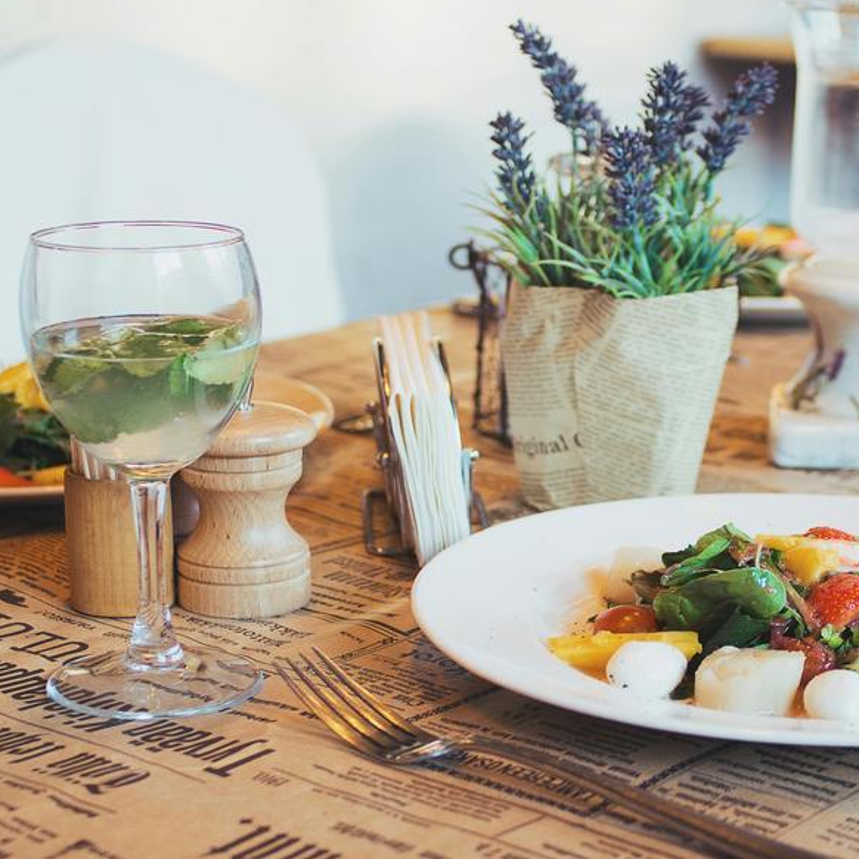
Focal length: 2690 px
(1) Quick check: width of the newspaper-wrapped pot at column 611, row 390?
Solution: 11 cm.
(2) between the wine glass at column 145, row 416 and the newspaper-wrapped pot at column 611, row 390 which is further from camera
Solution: The newspaper-wrapped pot.
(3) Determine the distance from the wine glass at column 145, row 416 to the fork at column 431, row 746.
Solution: 14 cm.
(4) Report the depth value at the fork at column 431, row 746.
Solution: 87 cm.
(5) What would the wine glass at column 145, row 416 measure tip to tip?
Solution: 16 cm.
